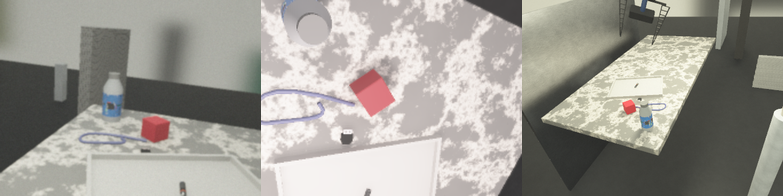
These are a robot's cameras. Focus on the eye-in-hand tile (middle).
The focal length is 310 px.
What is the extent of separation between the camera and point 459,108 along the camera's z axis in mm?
583

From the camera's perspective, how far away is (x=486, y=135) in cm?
63.4

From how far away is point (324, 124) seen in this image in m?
0.50

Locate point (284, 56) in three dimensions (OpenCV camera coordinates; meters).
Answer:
(-0.150, -0.057, 0.442)

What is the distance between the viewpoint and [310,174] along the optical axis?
1.713ft

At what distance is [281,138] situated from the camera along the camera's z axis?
19.03 inches

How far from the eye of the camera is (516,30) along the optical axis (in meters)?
0.56

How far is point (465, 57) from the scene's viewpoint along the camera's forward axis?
1.793 feet

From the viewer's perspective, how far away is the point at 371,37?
1.558ft

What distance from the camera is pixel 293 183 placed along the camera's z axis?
0.52 metres
